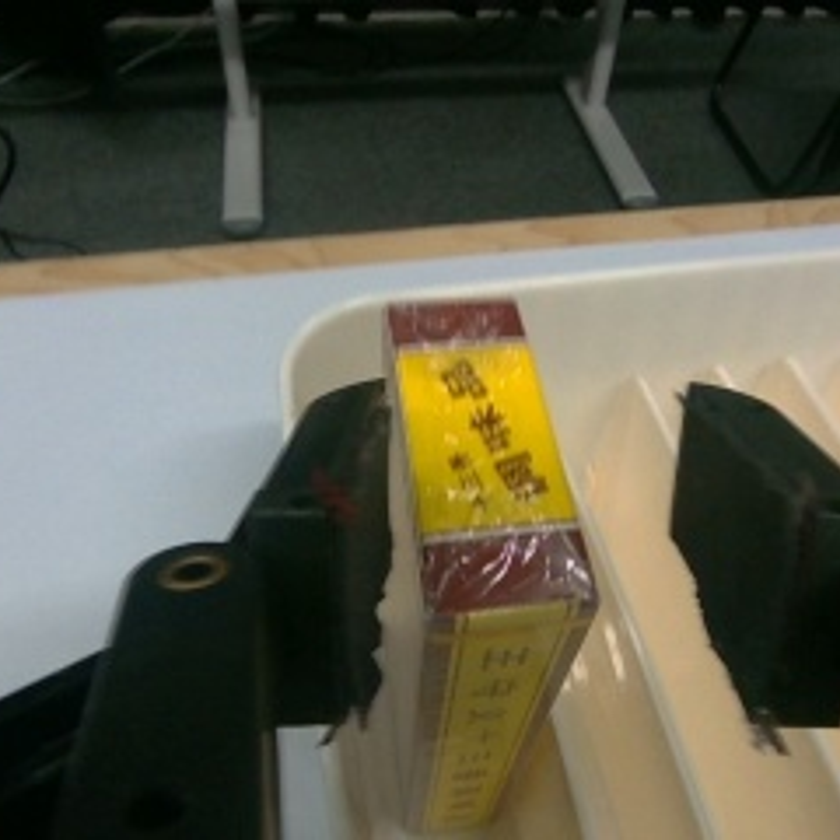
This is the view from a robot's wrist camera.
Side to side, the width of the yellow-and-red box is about 22mm.
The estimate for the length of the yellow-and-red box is 84mm.
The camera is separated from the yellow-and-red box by 102mm.
